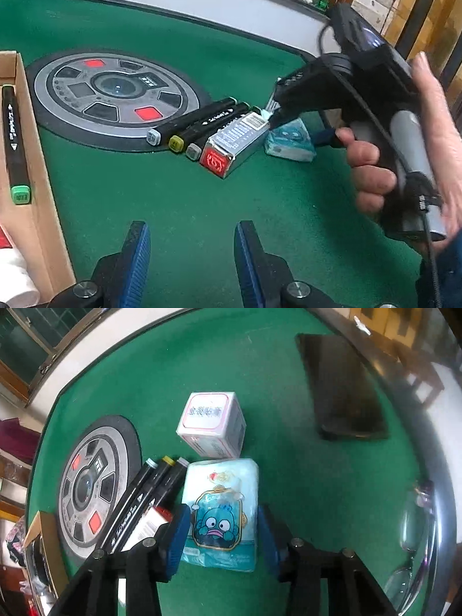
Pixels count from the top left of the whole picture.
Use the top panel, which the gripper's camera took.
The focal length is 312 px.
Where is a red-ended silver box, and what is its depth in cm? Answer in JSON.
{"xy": [230, 146], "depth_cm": 26.2}
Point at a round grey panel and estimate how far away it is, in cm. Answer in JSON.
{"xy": [117, 97], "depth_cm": 31.6}
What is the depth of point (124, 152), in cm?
25.4
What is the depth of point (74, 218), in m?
0.19
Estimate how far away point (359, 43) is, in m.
0.21
